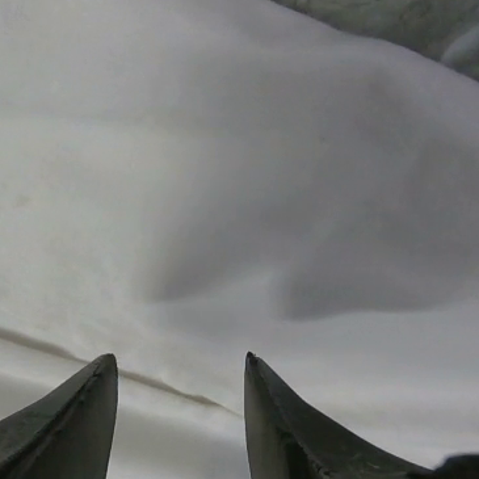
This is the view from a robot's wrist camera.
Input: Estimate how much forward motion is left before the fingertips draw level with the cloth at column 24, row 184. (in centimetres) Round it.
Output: 4 centimetres
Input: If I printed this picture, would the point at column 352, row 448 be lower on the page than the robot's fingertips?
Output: yes
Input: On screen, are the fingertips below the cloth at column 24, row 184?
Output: yes
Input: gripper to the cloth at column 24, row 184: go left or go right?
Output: left
